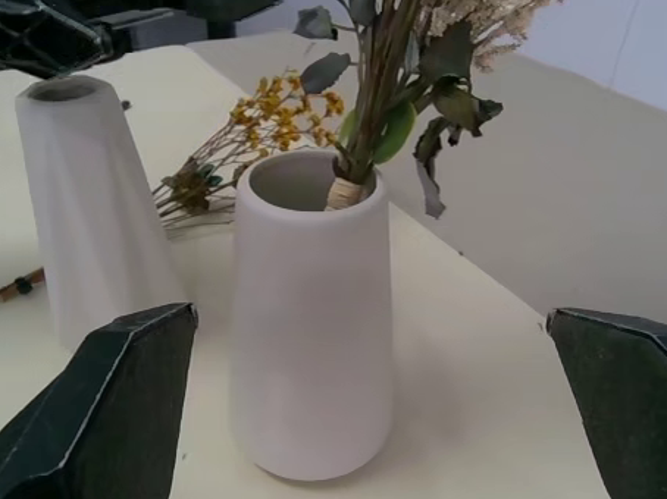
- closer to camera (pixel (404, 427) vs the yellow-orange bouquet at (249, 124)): Pixel (404, 427)
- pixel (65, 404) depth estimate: 0.064m
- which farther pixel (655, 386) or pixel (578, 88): Pixel (578, 88)
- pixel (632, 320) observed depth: 0.085m
